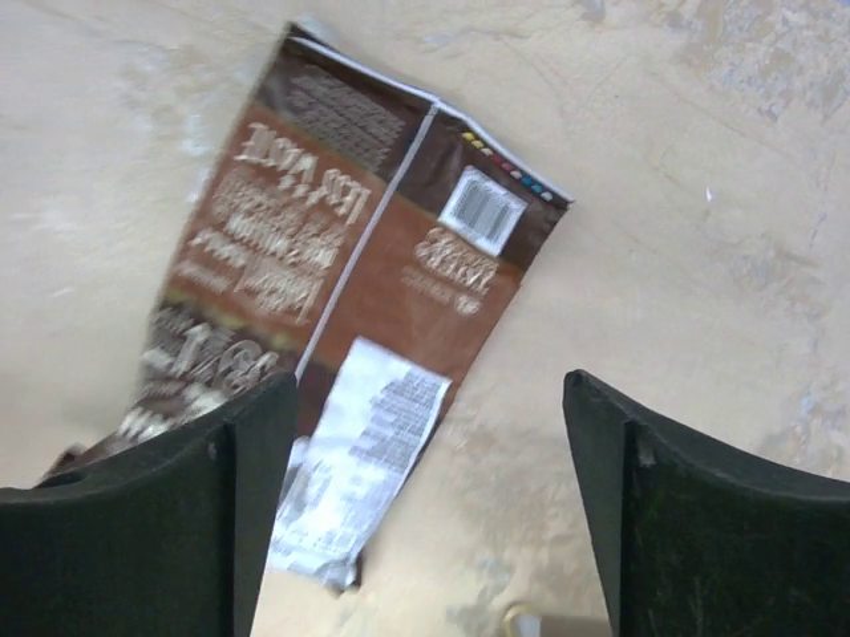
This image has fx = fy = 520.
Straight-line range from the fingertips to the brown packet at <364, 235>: 0.149 m.
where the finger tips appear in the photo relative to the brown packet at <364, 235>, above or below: Below.
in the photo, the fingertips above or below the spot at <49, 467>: Above.
